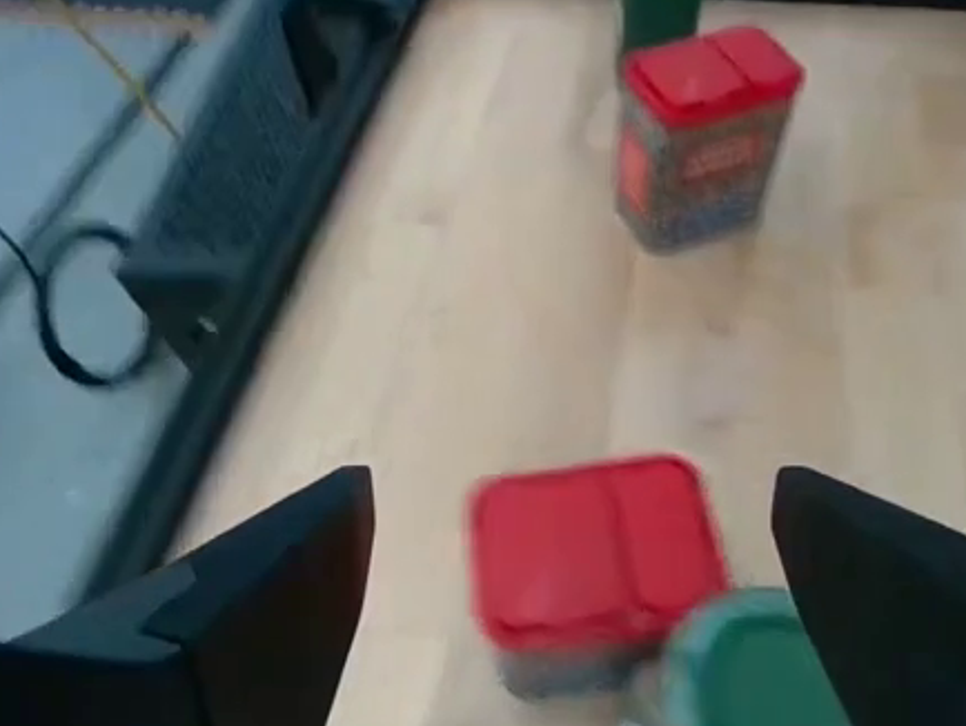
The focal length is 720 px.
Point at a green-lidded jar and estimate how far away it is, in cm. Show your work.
Position in the image: (646, 16)
Edges: (619, 18), (697, 18)
Apparent size = 697 - 619 = 78 px
Actual size: about 4.0 cm
Distance from the camera = focal length * actual size / apparent size = 720 * 4.0 / 78 = 36.9 cm
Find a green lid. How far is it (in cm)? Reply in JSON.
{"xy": [751, 700], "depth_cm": 14.1}
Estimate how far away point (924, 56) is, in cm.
41.6
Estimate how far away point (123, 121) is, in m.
1.840
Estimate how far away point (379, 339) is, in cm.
32.8
